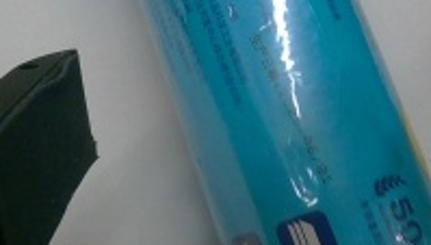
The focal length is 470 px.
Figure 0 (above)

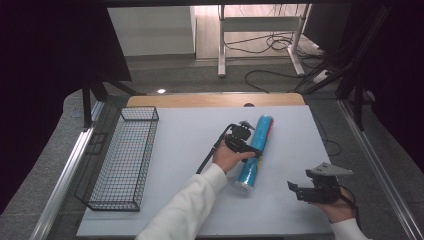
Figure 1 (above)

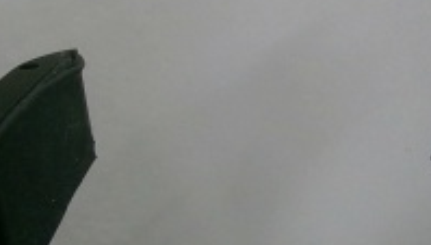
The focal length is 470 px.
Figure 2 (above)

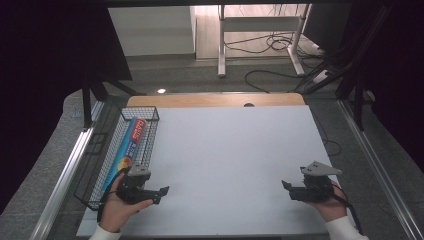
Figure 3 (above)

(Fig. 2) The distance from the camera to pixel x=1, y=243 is 0.075 m.
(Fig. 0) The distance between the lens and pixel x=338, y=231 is 0.099 m.
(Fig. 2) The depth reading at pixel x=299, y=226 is 0.162 m.
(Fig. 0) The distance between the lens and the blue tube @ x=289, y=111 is 0.104 m.
